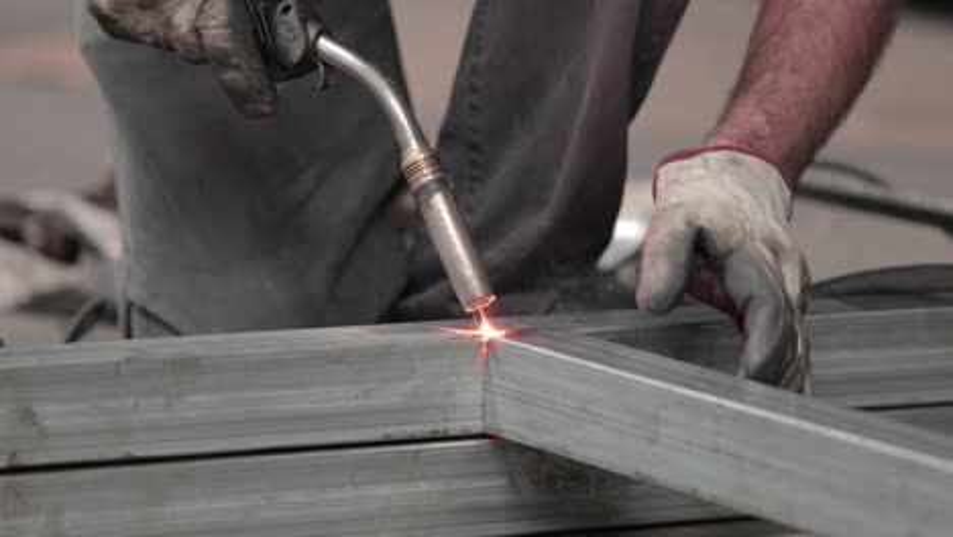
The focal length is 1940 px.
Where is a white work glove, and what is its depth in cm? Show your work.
Pixel: (732, 257)
Edges: (681, 153), (799, 391)
Span in the image = √((799 - 681)² + (391 - 153)²) = 266 px
Physical span ≈ 17.1 cm
Depth = focal length · physical span / span in the image = 1940 · 17.1 / 266 = 124.7 cm
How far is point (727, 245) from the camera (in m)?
1.232
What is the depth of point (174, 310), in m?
1.681
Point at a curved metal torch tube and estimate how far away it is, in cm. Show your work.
Pixel: (422, 180)
Edges: (326, 35), (487, 304)
Span in the image = √((487 - 326)² + (304 - 35)²) = 313 px
Physical span ≈ 20.0 cm
Depth = focal length · physical span / span in the image = 1940 · 20.0 / 313 = 124.0 cm
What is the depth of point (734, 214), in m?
1.251
